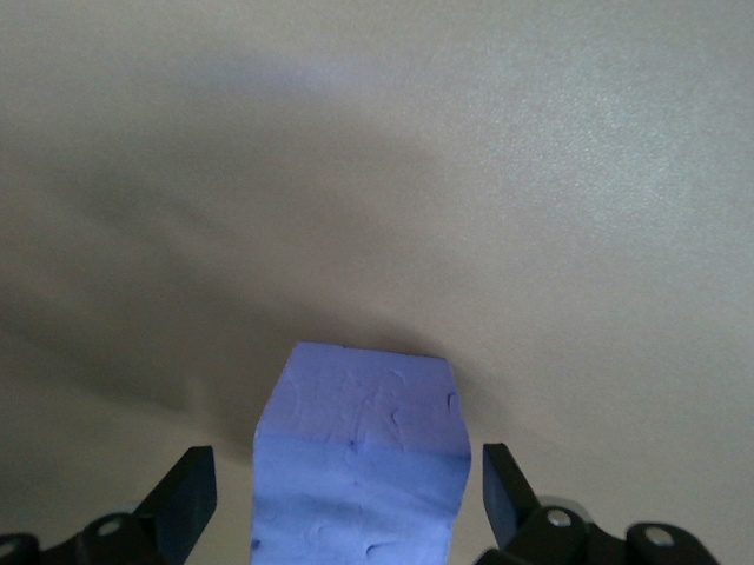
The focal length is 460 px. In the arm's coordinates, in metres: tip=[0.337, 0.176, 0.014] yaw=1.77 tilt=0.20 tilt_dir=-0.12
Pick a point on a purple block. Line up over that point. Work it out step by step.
Purple block: at (362, 453)
Spot straight below the gripper: (349, 450)
Error right in the image ≈ 0.008 m
Error up in the image ≈ 0.031 m
Image right, in the arm's axes = (cos(yaw), sin(yaw)) = (cos(1.77), sin(1.77)) = (-0.198, 0.980)
Image up, in the arm's axes = (-sin(yaw), cos(yaw)) = (-0.980, -0.198)
Move = error right · image right + error up · image up = 0.008 · (-0.198, 0.980) + 0.031 · (-0.980, -0.198) = (-0.032, 0.002) m
New position = tip + move = (0.337, 0.176) + (-0.032, 0.002) = (0.305, 0.178) m
Length of the move = √((-0.032)² + 0.002²) = 0.032 m
Already lined up (within 0.02 m)? 0.032 ≥ 0.02, so no
